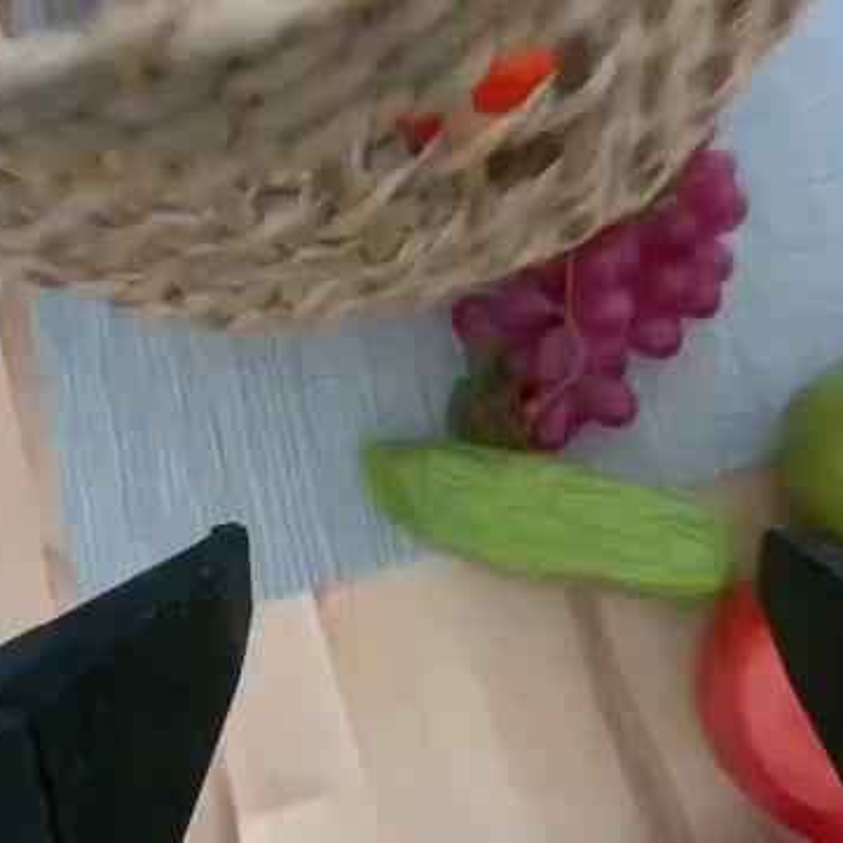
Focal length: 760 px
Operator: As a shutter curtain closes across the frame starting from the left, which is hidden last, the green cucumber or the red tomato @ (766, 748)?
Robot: the red tomato
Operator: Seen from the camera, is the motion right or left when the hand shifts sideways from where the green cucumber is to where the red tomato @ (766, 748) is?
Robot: right
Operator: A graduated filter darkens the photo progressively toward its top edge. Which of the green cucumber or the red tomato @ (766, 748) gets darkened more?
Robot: the green cucumber
